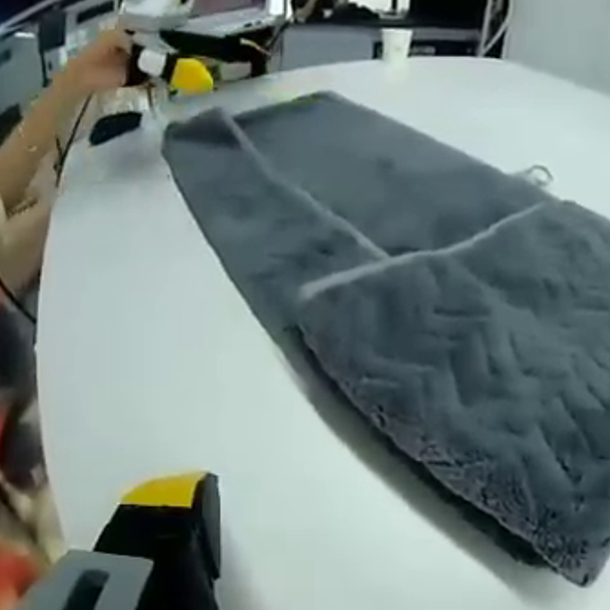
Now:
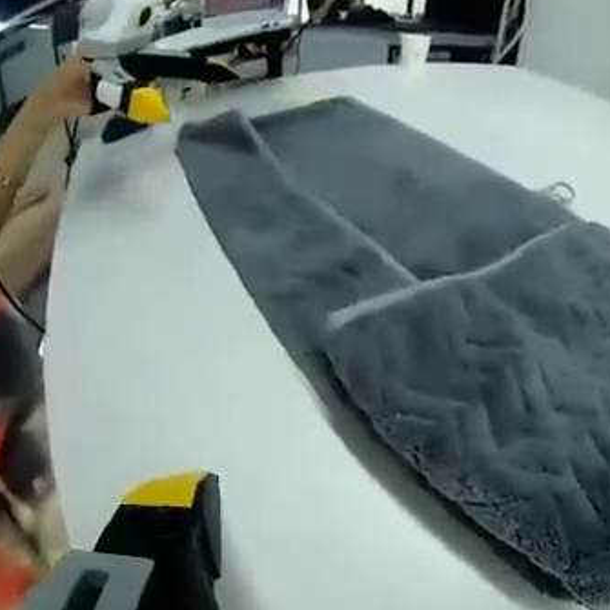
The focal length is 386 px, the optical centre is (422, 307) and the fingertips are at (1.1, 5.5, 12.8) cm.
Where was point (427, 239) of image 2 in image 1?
[401, 221]
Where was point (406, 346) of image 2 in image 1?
[377, 317]
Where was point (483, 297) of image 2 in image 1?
[456, 273]
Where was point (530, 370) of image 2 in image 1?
[498, 337]
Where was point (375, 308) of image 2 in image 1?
[345, 281]
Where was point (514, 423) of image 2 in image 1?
[480, 386]
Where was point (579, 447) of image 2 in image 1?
[549, 409]
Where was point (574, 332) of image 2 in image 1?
[546, 303]
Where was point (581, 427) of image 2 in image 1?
[550, 390]
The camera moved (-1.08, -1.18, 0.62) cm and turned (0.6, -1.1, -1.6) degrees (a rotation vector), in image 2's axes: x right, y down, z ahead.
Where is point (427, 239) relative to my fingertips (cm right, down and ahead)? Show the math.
In image 1: (401, 221)
Lens distortion: small
With the camera's turn undone = (401, 221) rotated by (-0.6, 1.1, 1.6) degrees = (411, 225)
Parallax in x = 411 - 427 = -16 px
Pixels from centre = 411 - 422 = -11 px
Depth = (focal length * move right - pixels from centre * move ahead) / parallax = (386 * (-1.08) - (-11) * 0.62) / (-16) = (-416.88 - (-6.82)) / (-16) = -410.06 / (-16) = 25.6 cm
Right of the camera = (x - centre x) * depth / focal length = (427 - 422) * 25.6 / 386 = 0.3 cm
Down from the camera = (y - centre y) * depth / focal length = (239 - 307) * 25.6 / 386 = -4.5 cm
From the fingertips = (right, down, depth) - fingertips = (0.3, -4.5, 25.6) - (1.1, 5.5, 12.8) = (-0.8, -10.0, 12.8) cm
Between the fingers? no
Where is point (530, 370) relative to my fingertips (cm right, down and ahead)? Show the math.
In image 1: (498, 337)
Lens distortion: small
With the camera's turn undone = (498, 337) rotated by (-0.6, 1.1, 1.6) degrees = (505, 343)
Parallax in y = 343 - 370 = -27 px
Pixels from centre = 343 - 307 = 36 px
Depth = (focal length * move down - pixels from centre * move ahead) / parallax = (386 * (-1.18) - 36 * 0.62) / (-27) = (-455.48 - 22.32) / (-27) = -477.8 / (-27) = 17.7 cm
Right of the camera ~ 5.1 cm
Down from the camera ~ 3.0 cm
From the fingertips = (right, down, depth) - fingertips = (5.1, 3.0, 17.7) - (1.1, 5.5, 12.8) = (4.0, -2.5, 4.9) cm
Between the fingers? no
